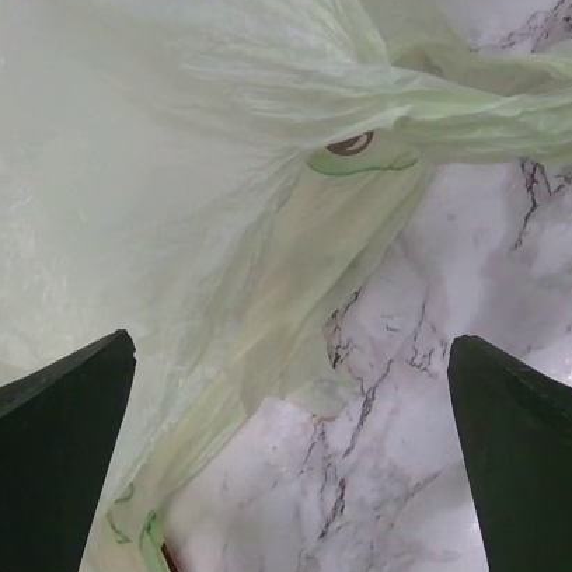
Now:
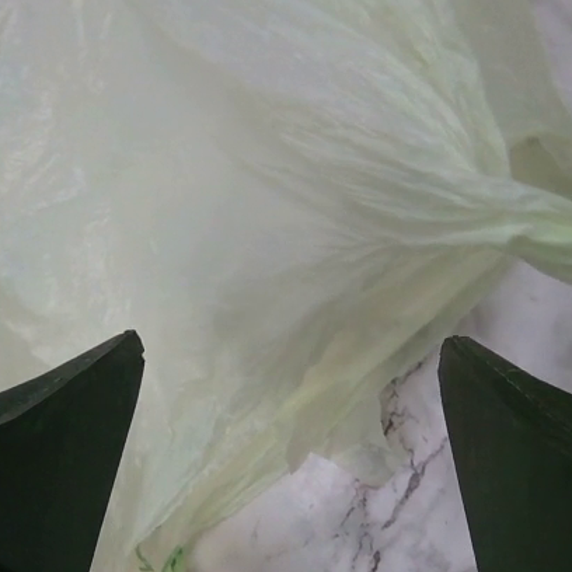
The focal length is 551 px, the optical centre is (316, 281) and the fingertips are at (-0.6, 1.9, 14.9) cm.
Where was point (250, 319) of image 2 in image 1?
[184, 260]
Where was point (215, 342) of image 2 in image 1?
[155, 293]
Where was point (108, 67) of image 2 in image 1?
[7, 42]
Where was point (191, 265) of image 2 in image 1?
[121, 224]
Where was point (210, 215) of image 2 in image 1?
[132, 169]
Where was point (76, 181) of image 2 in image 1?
out of view
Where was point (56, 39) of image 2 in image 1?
out of view
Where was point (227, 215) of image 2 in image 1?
[148, 165]
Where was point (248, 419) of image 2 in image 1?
[199, 368]
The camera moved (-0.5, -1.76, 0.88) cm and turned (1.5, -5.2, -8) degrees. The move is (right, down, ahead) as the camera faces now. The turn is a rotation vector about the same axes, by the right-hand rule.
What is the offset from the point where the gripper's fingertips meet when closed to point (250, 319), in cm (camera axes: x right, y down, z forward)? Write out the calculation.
In image 1: (184, 260)
Lens distortion: small
With the camera's turn undone = (184, 260) rotated by (-1.5, 5.2, 8) degrees = (239, 260)
Parallax in y = 260 − 319 = -59 px
Pixels from centre = 260 − 281 = -21 px
Depth = (focal length × move down − pixels from centre × move ahead) / parallax = (551 × (-1.76) − (-21) × 0.88) / (-59) = (-969.76 − (-18.48)) / (-59) = -951.28 / (-59) = 16.1 cm
Right of the camera = (x − centre x) × depth / focal length = (250 − 316) × 16.1 / 551 = -1.9 cm
Down from the camera = (y − centre y) × depth / focal length = (319 − 281) × 16.1 / 551 = 1.1 cm
Offset = (right, down, depth) − fingertips = (-1.9, 1.1, 16.1) − (-0.6, 1.9, 14.9) = (-1.3, -0.8, 1.2) cm
Would the fingertips close on that exact spot? maybe
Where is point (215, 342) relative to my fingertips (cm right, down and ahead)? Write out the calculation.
In image 1: (155, 293)
Lens distortion: small
With the camera's turn undone = (155, 293) rotated by (-1.5, 5.2, 8) degrees = (207, 288)
Parallax in y = 288 − 342 = -54 px
Pixels from centre = 288 − 281 = 7 px
Depth = (focal length × move down − pixels from centre × move ahead) / parallax = (551 × (-1.76) − 7 × 0.88) / (-54) = (-969.76 − 6.16) / (-54) = -975.92 / (-54) = 18.1 cm
Right of the camera = (x − centre x) × depth / focal length = (215 − 316) × 18.1 / 551 = -3.3 cm
Down from the camera = (y − centre y) × depth / focal length = (342 − 281) × 18.1 / 551 = 2.0 cm
Offset = (right, down, depth) − fingertips = (-3.3, 2.0, 18.1) − (-0.6, 1.9, 14.9) = (-2.7, 0.1, 3.2) cm
Would the fingertips close on that exact spot? no
